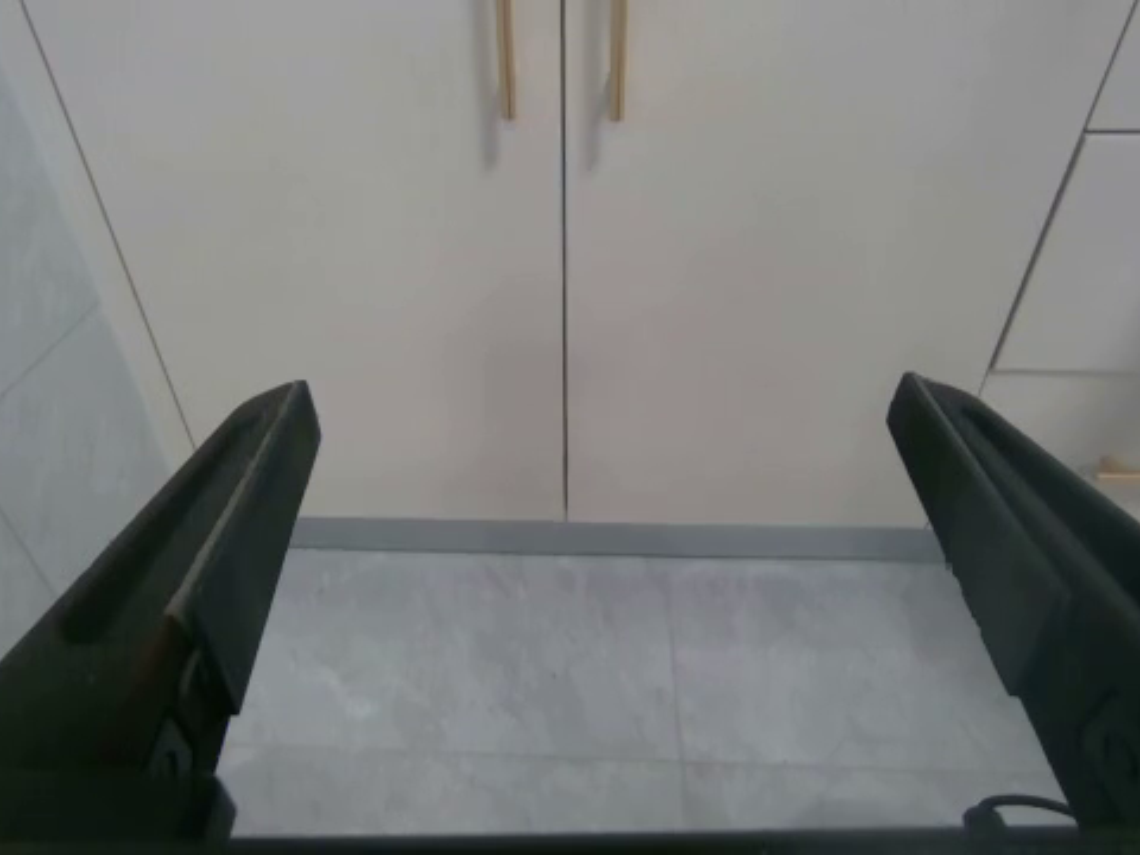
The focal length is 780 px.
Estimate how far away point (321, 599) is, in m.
0.99
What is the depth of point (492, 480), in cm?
88.0
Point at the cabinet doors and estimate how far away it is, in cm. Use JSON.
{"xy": [554, 238], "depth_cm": 68.2}
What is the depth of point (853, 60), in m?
0.58
